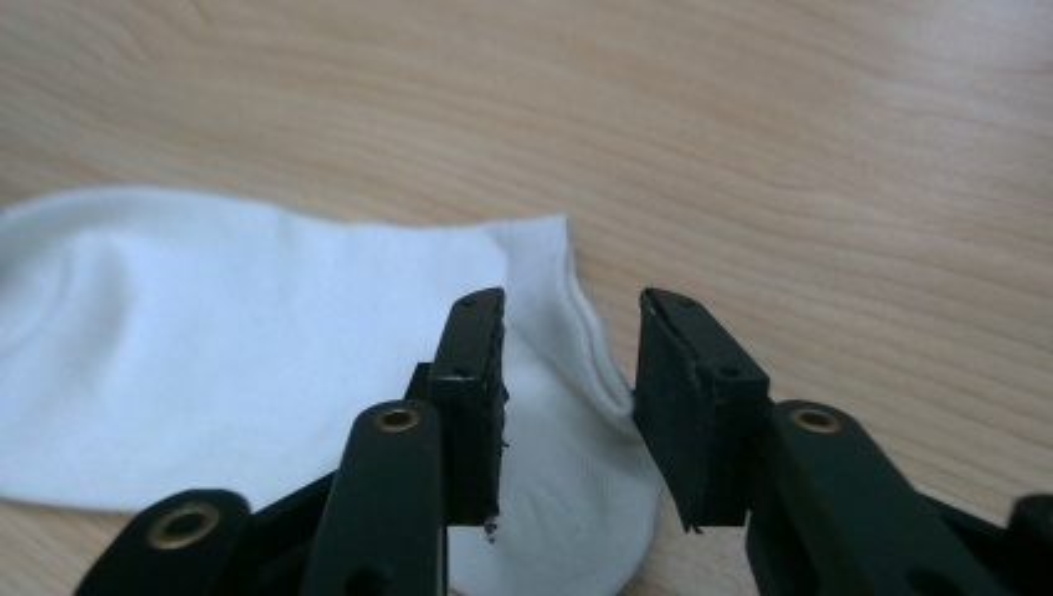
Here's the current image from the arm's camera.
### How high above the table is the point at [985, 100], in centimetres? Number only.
0.0

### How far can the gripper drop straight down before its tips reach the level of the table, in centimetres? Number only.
2.0

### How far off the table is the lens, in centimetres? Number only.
12.0

